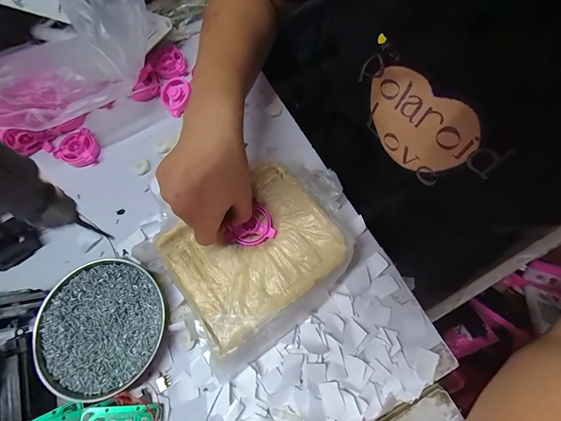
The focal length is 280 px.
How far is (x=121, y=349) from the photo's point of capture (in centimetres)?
29.9

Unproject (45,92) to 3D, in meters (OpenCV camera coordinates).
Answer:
(-0.280, -0.141, 0.333)

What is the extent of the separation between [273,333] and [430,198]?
241 mm

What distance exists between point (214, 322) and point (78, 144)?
0.305 metres

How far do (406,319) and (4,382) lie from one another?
0.406 meters

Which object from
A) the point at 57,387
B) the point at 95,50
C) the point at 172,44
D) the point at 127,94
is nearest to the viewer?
the point at 57,387

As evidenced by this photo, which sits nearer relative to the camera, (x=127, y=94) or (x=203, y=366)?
(x=203, y=366)

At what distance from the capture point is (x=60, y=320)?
0.989 ft

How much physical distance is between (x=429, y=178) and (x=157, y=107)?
1.234 feet

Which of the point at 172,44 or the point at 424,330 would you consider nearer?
the point at 424,330

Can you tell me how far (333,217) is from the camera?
0.308 metres

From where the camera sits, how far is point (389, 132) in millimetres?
264

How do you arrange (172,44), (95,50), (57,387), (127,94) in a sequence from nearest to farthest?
(57,387), (95,50), (127,94), (172,44)

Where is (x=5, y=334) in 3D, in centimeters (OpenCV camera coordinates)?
(-31.0, 14.0, 31.6)

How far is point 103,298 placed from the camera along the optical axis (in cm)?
31.4

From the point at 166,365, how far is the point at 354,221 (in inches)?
10.48

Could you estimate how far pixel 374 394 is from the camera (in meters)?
0.278

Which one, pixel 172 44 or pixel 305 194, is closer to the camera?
pixel 305 194

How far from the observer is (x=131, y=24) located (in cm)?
35.8

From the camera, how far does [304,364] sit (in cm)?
28.9

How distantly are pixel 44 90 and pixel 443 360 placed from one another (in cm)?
54.3

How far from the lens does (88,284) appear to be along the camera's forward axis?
315 mm

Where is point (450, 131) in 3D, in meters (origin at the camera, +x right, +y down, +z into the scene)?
(0.130, -0.060, 0.214)
